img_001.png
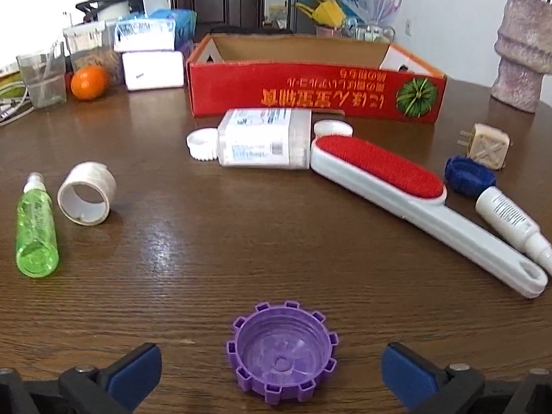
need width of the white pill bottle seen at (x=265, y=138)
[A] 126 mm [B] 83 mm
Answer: B
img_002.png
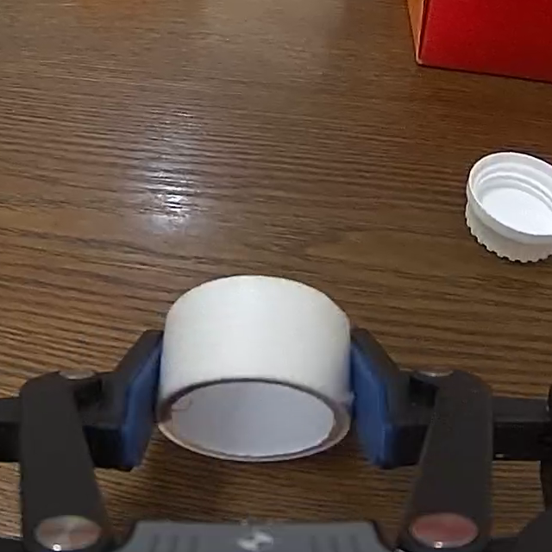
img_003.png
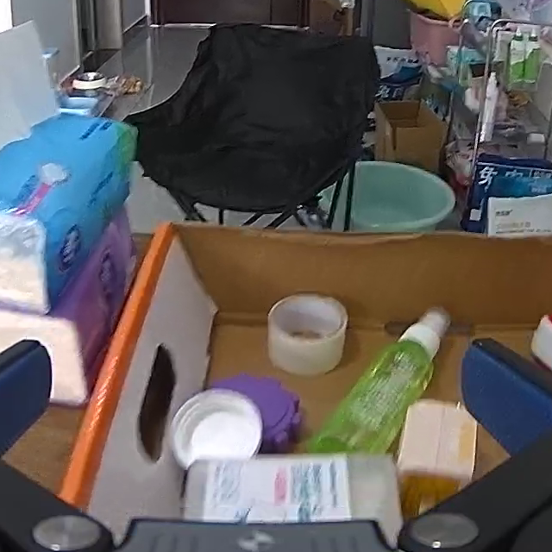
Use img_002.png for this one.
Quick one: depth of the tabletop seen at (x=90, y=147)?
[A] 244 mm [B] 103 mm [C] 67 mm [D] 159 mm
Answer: A
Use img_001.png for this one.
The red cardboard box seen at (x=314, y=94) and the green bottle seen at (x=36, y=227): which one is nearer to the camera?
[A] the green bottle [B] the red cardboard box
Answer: A
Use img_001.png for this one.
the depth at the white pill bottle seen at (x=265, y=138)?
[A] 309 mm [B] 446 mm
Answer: A
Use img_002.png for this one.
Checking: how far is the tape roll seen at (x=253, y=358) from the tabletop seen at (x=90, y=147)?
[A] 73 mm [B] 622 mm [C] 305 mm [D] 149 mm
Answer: D
